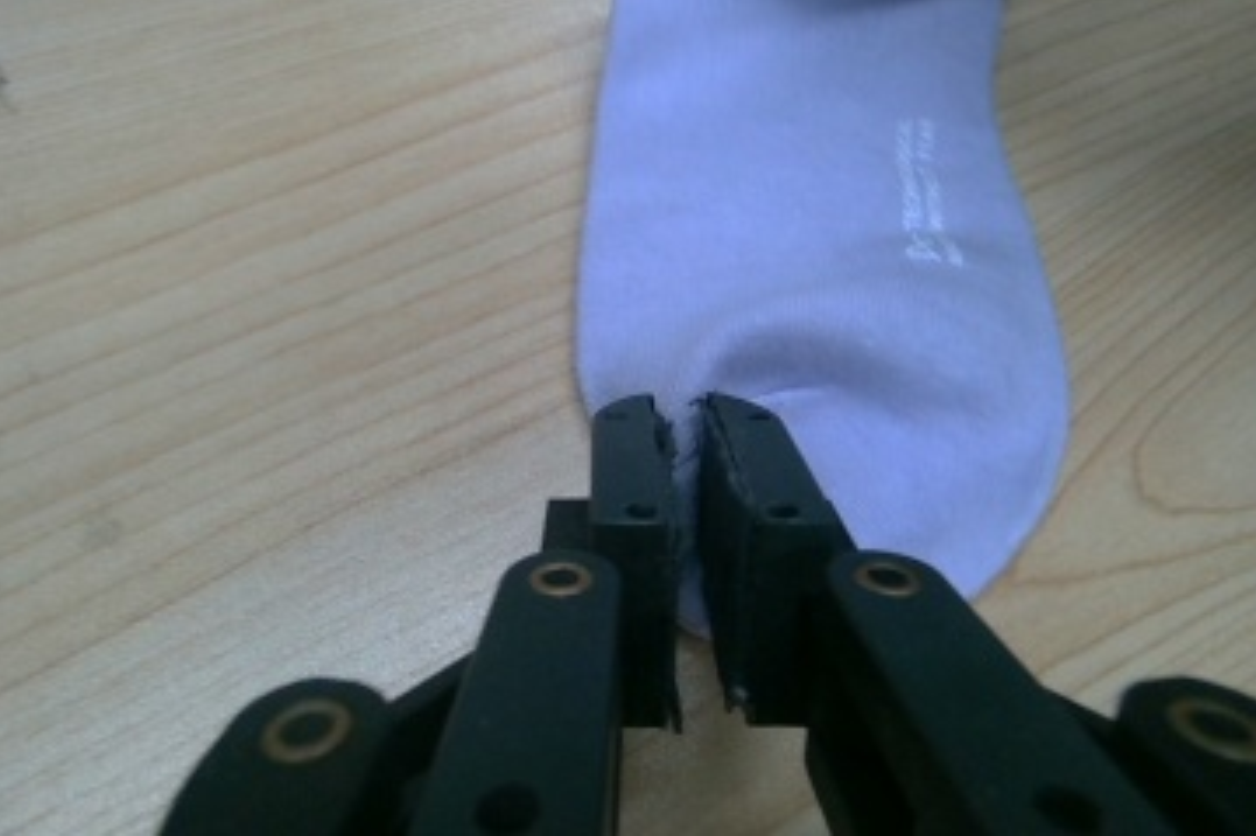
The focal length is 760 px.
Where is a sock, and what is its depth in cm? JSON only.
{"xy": [816, 281], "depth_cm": 11.6}
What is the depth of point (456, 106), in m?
0.152
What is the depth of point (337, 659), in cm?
10.5
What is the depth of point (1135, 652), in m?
0.111
